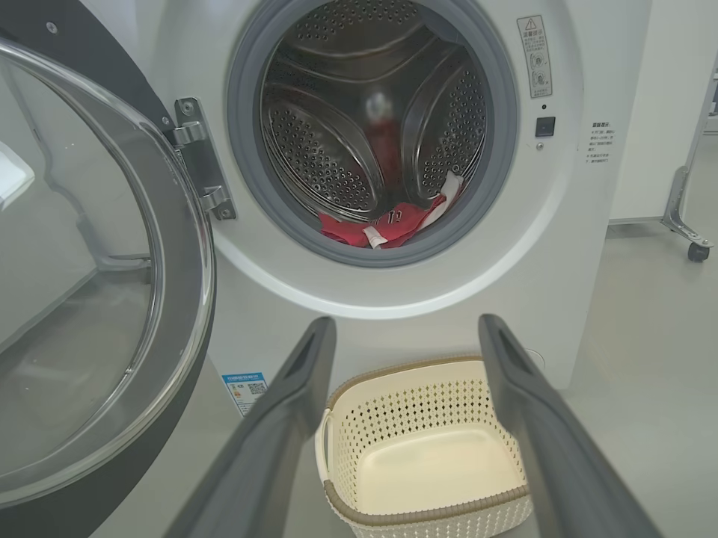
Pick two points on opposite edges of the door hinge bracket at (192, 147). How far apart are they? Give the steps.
Real span ≈ 12.5 cm
Endpoints: (177, 100), (216, 218)
Apparent span = sqrt((216 - 177)^2 + (218 - 100)^2) = 124 px
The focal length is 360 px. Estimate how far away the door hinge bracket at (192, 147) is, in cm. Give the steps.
Depth = focal length * real span / apparent span = 360 * 12.5 / 124 = 36.3 cm
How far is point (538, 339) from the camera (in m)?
0.517
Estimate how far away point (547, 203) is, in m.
0.387
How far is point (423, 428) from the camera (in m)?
0.534
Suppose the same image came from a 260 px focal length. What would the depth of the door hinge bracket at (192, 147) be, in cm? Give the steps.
Depth = focal length * real span / apparent span = 260 * 12.5 / 124 = 26.2 cm
